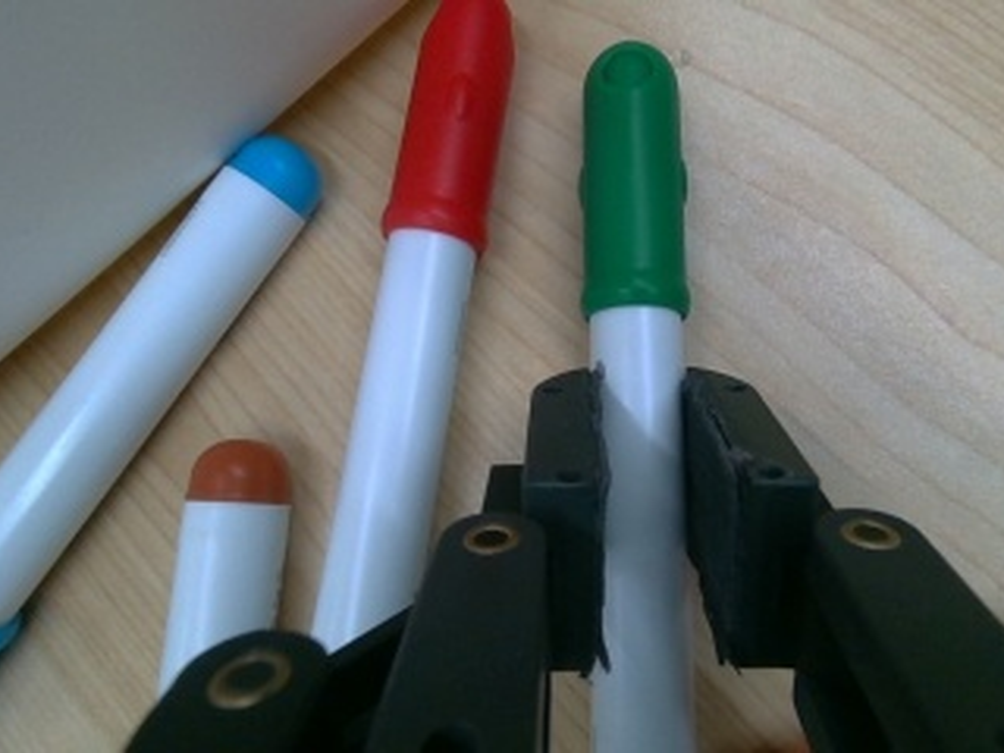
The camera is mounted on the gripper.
How wide do my fingers need to spread to hold the green cap @ (632, 177)?
Around 14 mm.
